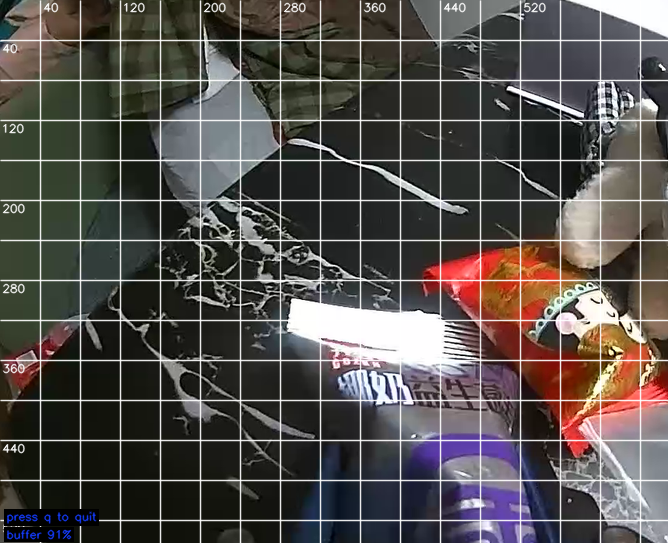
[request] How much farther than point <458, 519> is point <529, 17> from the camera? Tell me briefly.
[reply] 11 centimetres more distance.
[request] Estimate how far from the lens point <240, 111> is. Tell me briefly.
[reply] 66 centimetres.
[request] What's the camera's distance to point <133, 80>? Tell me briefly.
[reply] 53 centimetres.
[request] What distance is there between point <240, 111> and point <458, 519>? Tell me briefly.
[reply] 67 centimetres or so.
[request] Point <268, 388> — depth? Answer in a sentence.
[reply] It's about 14 centimetres away.
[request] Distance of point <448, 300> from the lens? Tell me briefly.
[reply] 15 centimetres or so.
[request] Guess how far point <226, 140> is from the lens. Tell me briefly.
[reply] Close to 63 centimetres.
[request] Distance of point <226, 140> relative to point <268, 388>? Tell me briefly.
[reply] About 55 centimetres, straight-line.
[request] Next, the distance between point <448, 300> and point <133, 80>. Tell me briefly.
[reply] Around 55 centimetres.
